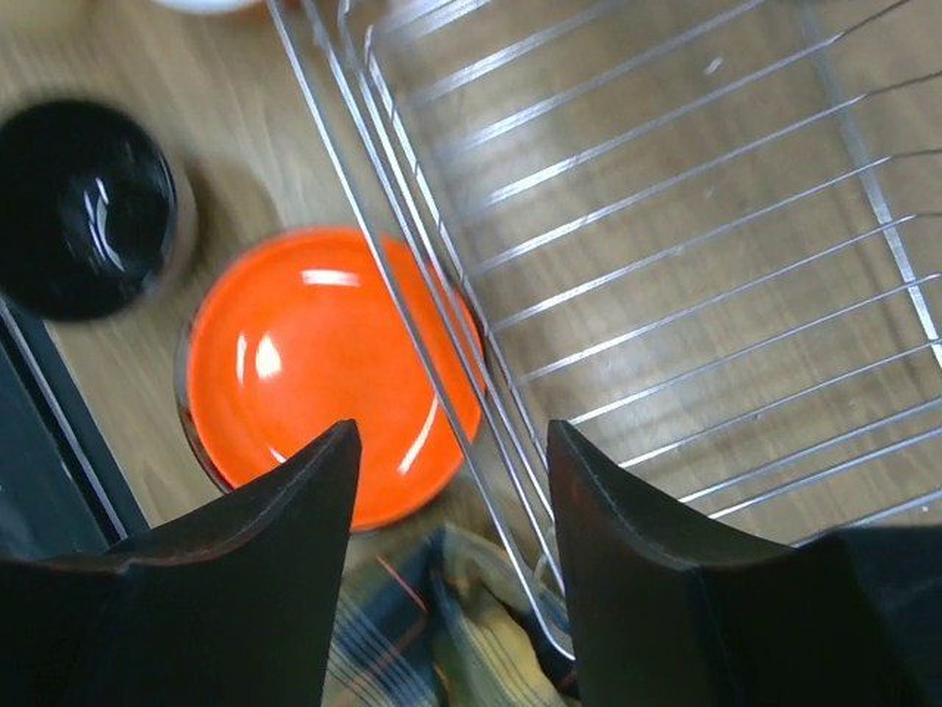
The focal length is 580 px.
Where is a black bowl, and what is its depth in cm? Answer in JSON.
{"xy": [81, 206], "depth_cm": 32.0}
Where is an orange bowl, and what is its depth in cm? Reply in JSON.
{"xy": [317, 370], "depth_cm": 30.4}
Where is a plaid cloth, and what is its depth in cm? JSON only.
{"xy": [429, 620], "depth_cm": 27.2}
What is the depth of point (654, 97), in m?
0.30
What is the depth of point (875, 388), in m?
0.30
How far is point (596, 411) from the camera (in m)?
0.32
